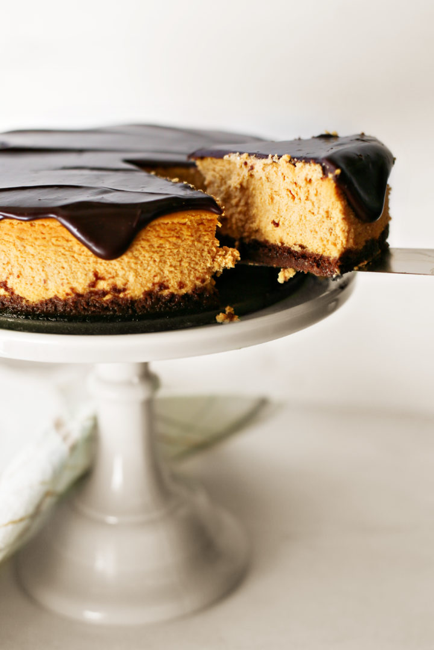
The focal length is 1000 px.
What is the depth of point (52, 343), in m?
0.413
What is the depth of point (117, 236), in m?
0.419
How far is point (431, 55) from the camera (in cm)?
64.6
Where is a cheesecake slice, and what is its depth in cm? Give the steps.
Pixel: (302, 200)
Edge pixels: (205, 186), (388, 213)
Size in pixels = sqrt((388 - 205)^2 + (213 - 186)^2) = 185 px
Physical size: about 9.0 cm
Depth = focal length * physical size / size in pixels = 1000 * 9.0 / 185 = 48.6 cm
